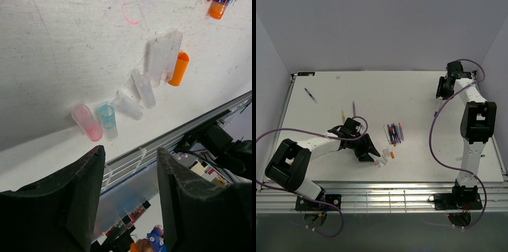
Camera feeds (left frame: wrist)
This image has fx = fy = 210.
Question: How far in the gripper's pointing direction does the loose pen caps @ (146, 79) lie beyond the fingertips, in inches? A rough figure will do. Answer in a sentence.
Answer: The loose pen caps @ (146, 79) lie ahead of the gripper tips, along the gripper axis, by 2 in.

Question: Tell me whether the loose pen caps @ (146, 79) is left or right of the end effector. Answer in a sentence.
Answer: The side of the gripper that the loose pen caps @ (146, 79) is on is the right.

